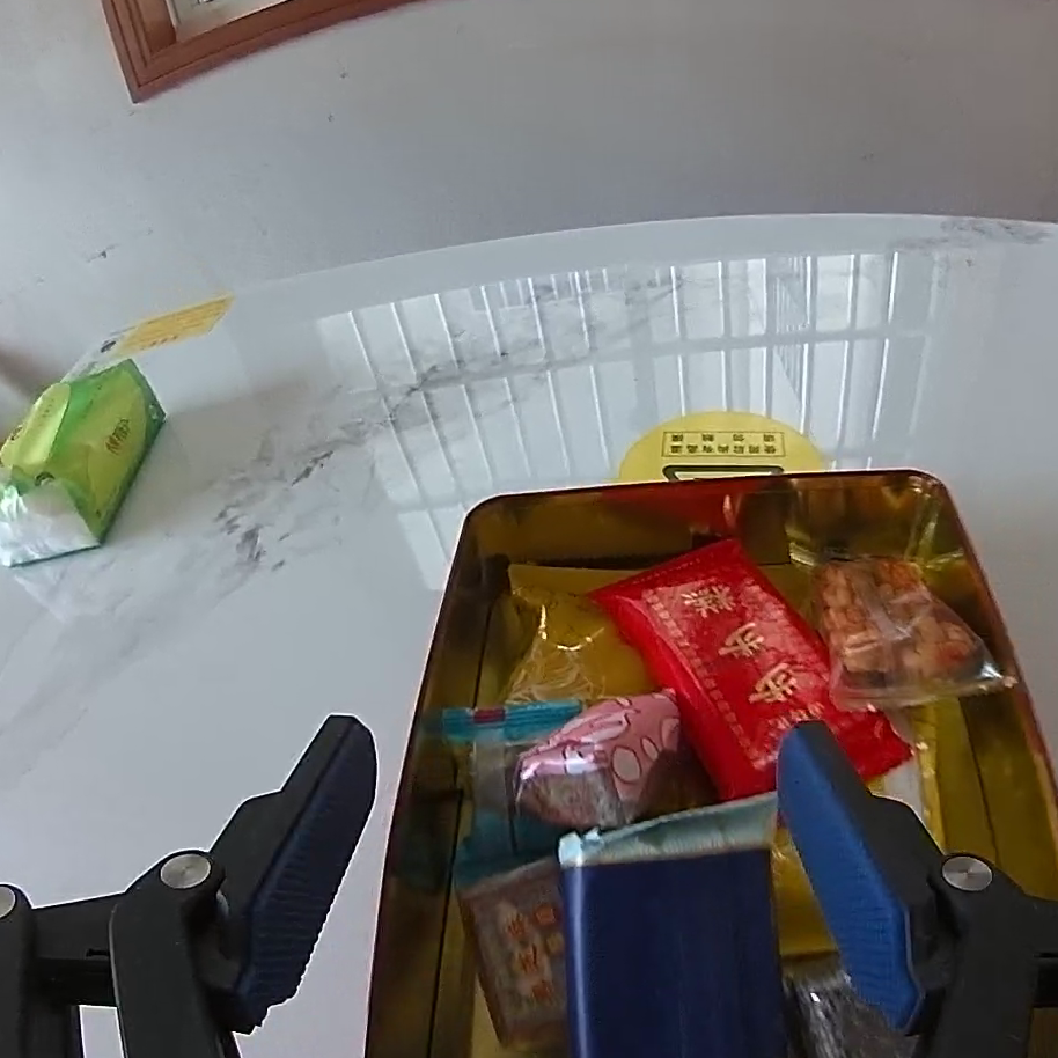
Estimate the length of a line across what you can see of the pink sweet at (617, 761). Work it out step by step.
True size ≈ 5.1 cm
Endpoints: (512, 797), (683, 739)
Size in the image = sqrt((683 - 512)^2 + (797 - 739)^2) = 181 px
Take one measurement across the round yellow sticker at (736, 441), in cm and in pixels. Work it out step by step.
True size ≈ 9.1 cm
Endpoints: (626, 449), (809, 437)
Size in the image = sqrt((809 - 626)^2 + (449 - 437)^2) = 183 px
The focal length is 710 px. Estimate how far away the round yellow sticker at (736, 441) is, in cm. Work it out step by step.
Depth = focal length * true size / size in the image = 710 * 9.1 / 183 = 35.3 cm
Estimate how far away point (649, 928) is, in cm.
15.4
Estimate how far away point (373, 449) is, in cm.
38.0
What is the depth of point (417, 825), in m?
0.18
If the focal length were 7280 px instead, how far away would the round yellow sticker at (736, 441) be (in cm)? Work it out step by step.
Depth = focal length * true size / size in the image = 7280 * 9.1 / 183 = 362.0 cm
